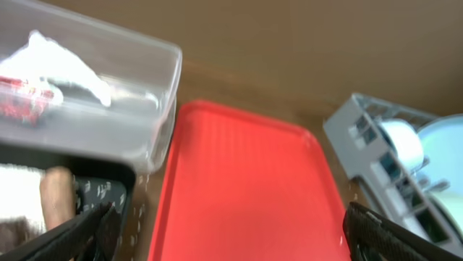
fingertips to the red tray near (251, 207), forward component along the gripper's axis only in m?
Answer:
0.195 m
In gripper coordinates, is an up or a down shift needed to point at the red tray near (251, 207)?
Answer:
down
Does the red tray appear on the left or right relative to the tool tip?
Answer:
right
